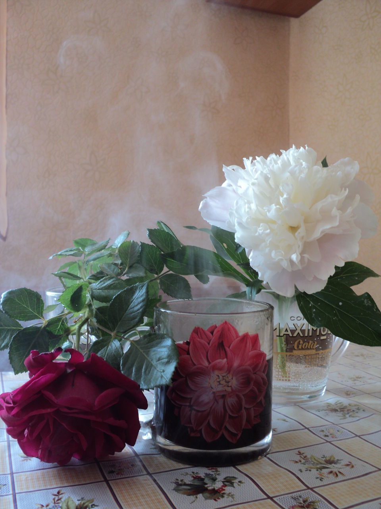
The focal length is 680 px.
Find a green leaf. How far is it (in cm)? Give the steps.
Position in the image: (201, 263)
Endpoints: (161, 255), (249, 280)
Size in pixels = √((249 − 161)² + (280 − 255)²) = 91 px
Real size ≈ 7.0 cm
Distance from the camera = focal length × real size / size in pixels = 680 × 7.0 / 91 = 52.3 cm
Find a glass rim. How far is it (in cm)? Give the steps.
Position in the image: (212, 299)
Endpoints: (155, 305), (273, 307)
Size in pixels = √((273 − 155)² + (307 − 305)²) = 118 px
Real size ≈ 8.0 cm
Distance from the camera = focal length × real size / size in pixels = 680 × 8.0 / 118 = 46.1 cm
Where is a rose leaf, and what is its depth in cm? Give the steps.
Position in the image: (150, 360)
Endpoints: (129, 377), (174, 341)
Size in pixels = √((174 − 129)² + (377 − 341)²) = 58 px
Real size ≈ 3.7 cm
Distance from the camera = focal length × real size / size in pixels = 680 × 3.7 / 58 = 43.4 cm
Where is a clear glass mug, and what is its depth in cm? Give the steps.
Position in the image: (216, 382)
Endpoints: (208, 465), (221, 300)
Size in pixels = √((221 − 208)² + (465 − 300)²) = 166 px
Real size ≈ 10.7 cm
Distance from the camera = focal length × real size / size in pixels = 680 × 10.7 / 166 = 43.8 cm
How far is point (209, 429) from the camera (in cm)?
43.4
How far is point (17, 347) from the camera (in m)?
0.471
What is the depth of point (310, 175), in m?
0.459
